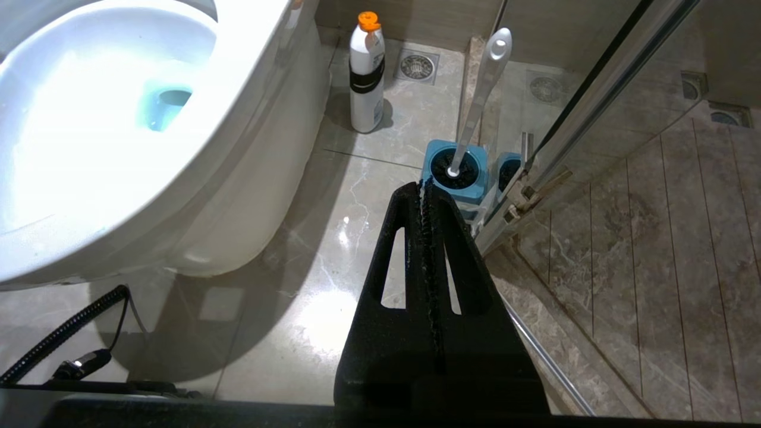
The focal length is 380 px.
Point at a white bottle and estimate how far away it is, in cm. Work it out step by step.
Location: (365, 45)
Edges: (349, 71), (383, 71)
Size in the image = 383 - 349 = 34 px
Physical size: about 6.3 cm
Depth = focal length * physical size / size in the image = 380 * 6.3 / 34 = 70.4 cm
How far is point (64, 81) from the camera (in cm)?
50.7
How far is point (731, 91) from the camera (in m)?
0.892
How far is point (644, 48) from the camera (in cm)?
24.4
